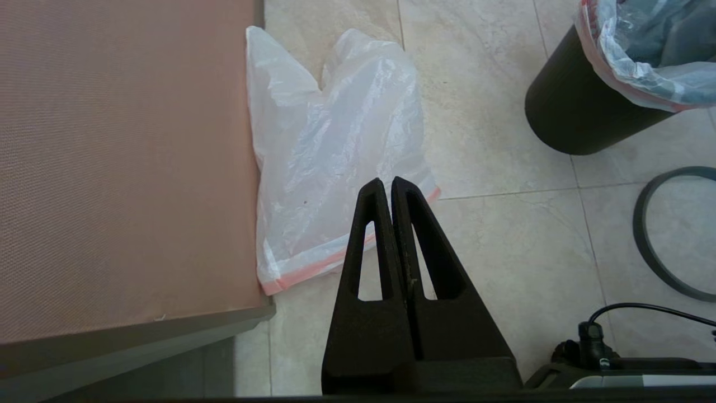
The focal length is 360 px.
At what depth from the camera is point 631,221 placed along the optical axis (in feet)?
2.28

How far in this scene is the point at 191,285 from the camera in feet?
1.21

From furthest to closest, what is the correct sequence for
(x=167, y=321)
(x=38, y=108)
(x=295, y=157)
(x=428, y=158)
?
(x=428, y=158) → (x=295, y=157) → (x=167, y=321) → (x=38, y=108)

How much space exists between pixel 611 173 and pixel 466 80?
0.34 m

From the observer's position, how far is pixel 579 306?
660 millimetres

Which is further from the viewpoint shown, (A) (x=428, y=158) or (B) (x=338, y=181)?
(A) (x=428, y=158)

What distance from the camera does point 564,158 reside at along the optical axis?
0.73 metres

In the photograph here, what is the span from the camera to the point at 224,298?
1.452 feet

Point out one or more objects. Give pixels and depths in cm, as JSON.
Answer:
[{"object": "black bin", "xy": [570, 112], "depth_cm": 62.9}, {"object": "new bag", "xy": [335, 156], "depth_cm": 58.3}]

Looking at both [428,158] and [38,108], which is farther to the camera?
[428,158]

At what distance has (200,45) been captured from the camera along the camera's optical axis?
0.43m

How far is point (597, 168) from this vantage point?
72.1 centimetres

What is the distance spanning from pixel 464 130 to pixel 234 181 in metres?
0.47

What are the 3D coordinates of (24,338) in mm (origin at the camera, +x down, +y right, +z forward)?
(69, -179, 196)

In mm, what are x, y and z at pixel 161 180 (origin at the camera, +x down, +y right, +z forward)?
(-26, -177, 328)

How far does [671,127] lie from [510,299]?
0.50m

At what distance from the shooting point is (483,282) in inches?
26.42
